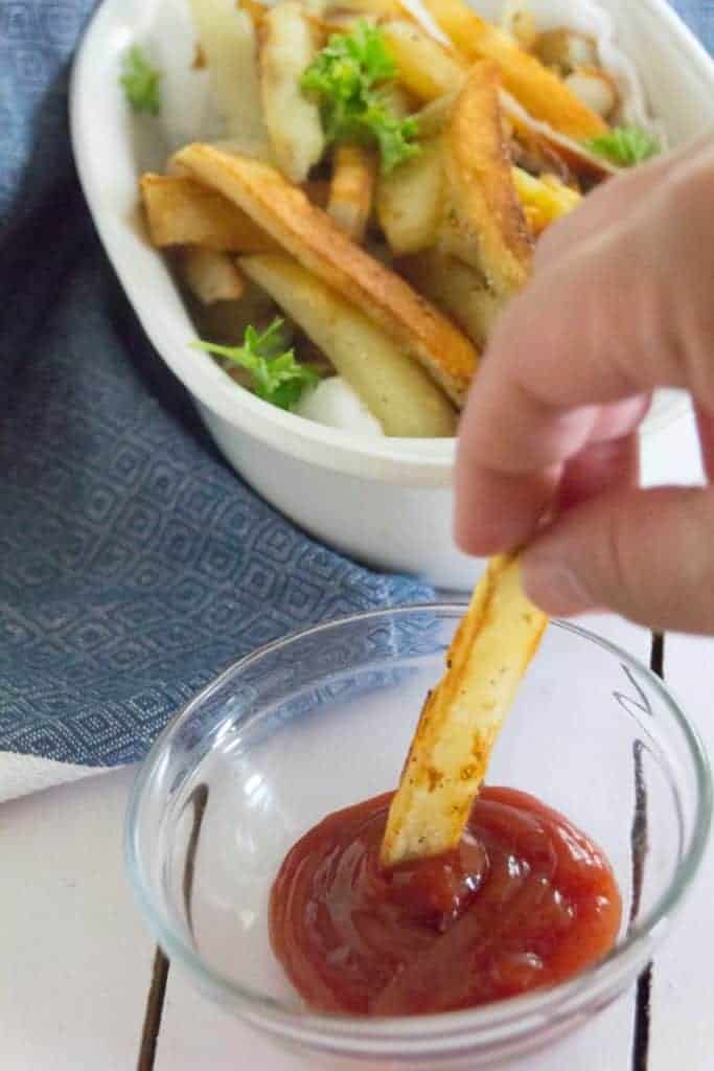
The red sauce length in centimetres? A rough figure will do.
Best guess, 6 cm.
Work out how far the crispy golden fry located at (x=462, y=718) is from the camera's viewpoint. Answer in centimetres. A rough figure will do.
About 36 cm from the camera.
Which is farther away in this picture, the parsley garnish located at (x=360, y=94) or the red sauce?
I think the parsley garnish.
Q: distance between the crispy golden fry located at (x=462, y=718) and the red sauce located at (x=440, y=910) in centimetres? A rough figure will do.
My estimate is 3 cm.
